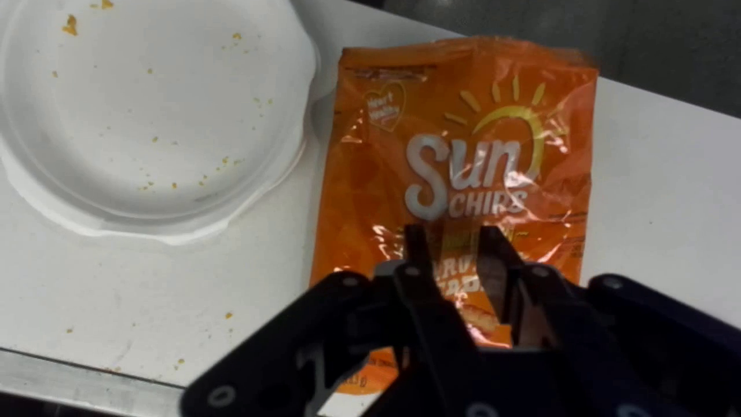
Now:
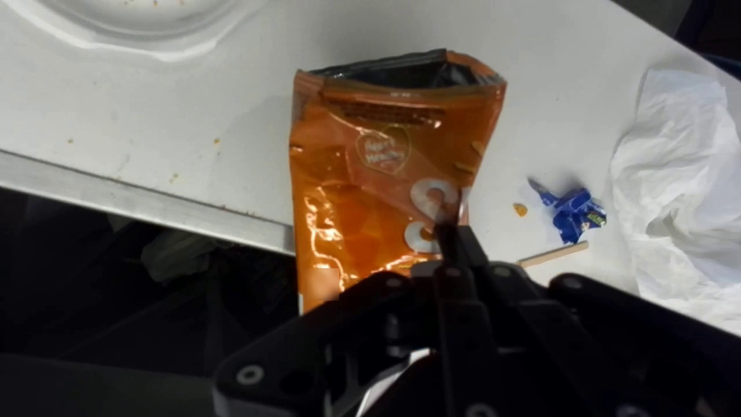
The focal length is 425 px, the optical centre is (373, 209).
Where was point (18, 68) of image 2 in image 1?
[31, 260]
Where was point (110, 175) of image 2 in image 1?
[108, 367]
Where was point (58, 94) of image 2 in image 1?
[65, 282]
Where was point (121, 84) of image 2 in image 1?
[129, 266]
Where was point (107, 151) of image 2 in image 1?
[108, 340]
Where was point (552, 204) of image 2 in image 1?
hidden
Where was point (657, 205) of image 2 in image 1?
out of view
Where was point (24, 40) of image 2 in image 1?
[40, 232]
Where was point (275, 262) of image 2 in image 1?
out of view
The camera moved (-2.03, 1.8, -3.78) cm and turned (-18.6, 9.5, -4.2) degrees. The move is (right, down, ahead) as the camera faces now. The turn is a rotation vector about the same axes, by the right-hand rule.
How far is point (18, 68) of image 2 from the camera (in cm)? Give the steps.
In image 1: (31, 260)
Lens distortion: small
Corrected for the turn = (31, 260) rotated by (18.6, -9.5, 4.2) degrees = (-114, 83)
Parallax in x = -114 - 18 = -132 px
Pixels from centre = -114 - 373 = -487 px
Depth = (focal length * move right - pixels from centre * move ahead) / parallax = (425 * (-2.03) - (-487) * (-3.78)) / (-132) = (-862.75 - 1840.86) / (-132) = -2703.61 / (-132) = 20.5 cm
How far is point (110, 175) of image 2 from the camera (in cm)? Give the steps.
In image 1: (108, 367)
Lens distortion: small
Corrected for the turn = (108, 367) rotated by (18.6, -9.5, 4.2) degrees = (12, 209)
Parallax in x = 12 - 110 = -98 px
Pixels from centre = 12 - 373 = -361 px
Depth = (focal length * move right - pixels from centre * move ahead) / parallax = (425 * (-2.03) - (-361) * (-3.78)) / (-98) = (-862.75 - 1364.58) / (-98) = -2227.33 / (-98) = 22.7 cm
